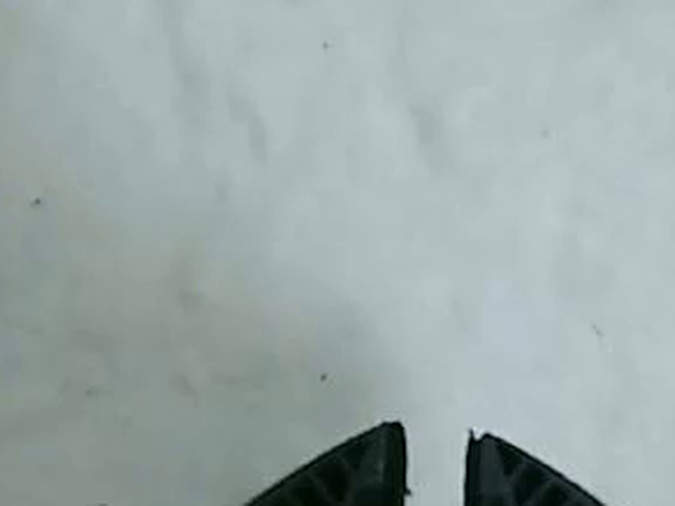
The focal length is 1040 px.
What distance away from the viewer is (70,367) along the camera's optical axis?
5.91 inches

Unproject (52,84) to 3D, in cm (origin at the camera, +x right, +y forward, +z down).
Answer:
(-3.7, 15.0, -2.2)

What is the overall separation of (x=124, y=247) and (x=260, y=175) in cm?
2.1

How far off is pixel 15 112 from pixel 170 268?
0.029 metres

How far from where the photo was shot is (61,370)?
0.493 ft

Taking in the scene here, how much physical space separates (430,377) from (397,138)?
1.30 inches

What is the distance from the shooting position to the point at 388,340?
14.5cm

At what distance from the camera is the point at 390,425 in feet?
0.443

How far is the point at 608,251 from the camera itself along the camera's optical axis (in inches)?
5.58

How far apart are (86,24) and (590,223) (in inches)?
2.85

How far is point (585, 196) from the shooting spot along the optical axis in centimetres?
14.2

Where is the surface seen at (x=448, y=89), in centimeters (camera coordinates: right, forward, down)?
(1.5, 14.4, -2.2)

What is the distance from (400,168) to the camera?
0.145 meters

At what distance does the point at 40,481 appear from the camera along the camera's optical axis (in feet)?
0.495

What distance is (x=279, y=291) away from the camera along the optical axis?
0.483ft

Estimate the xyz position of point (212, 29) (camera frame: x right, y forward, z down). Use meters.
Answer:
(-0.016, 0.148, -0.030)

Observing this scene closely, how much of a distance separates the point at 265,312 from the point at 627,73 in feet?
0.195
